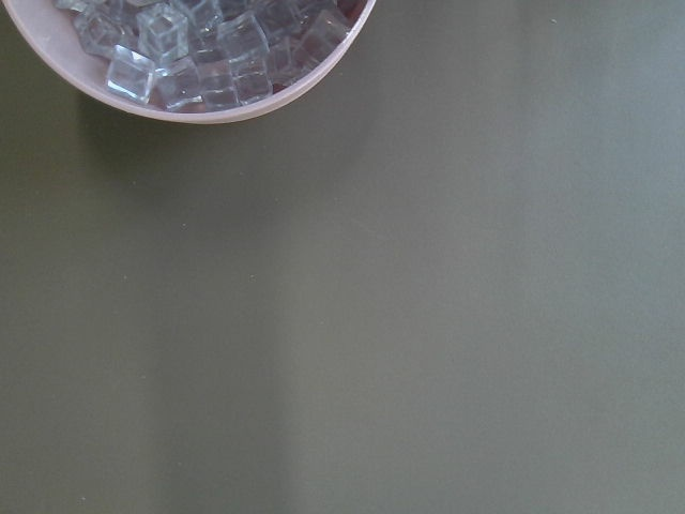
The point at (248, 195) appears at a camera distance of 33.5 cm.
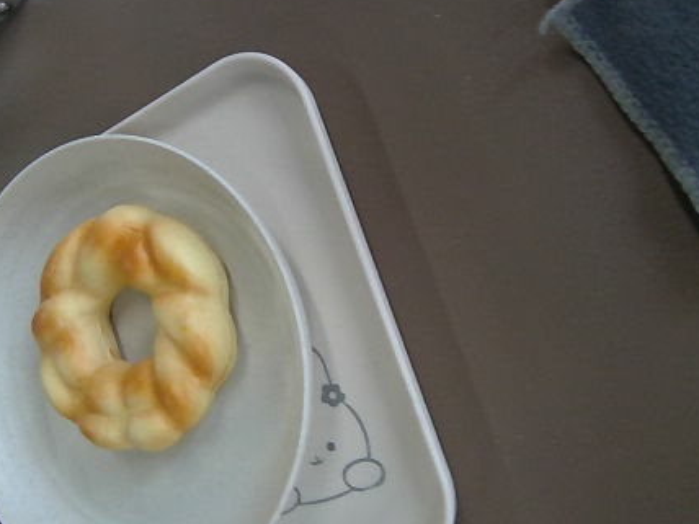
The point at (329, 373) appears at a camera distance of 31.5 cm.
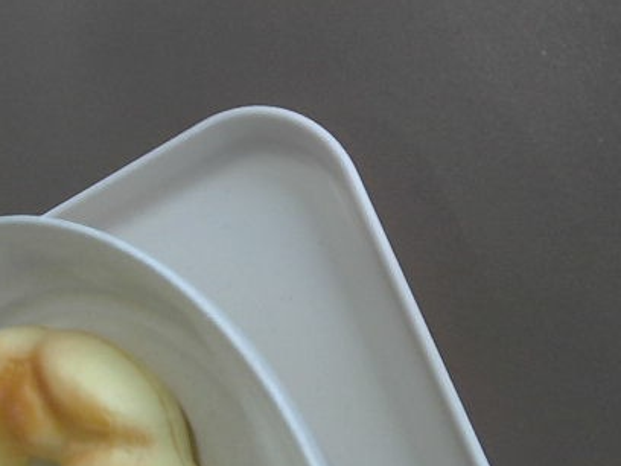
The point at (142, 288) appears at a camera distance of 19.8 cm.
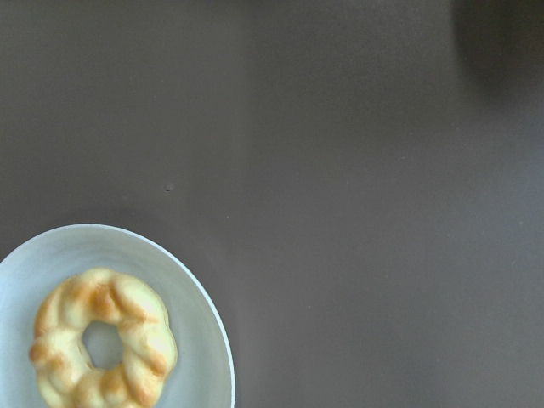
The point at (458, 245) appears at a camera distance of 24.0 cm.
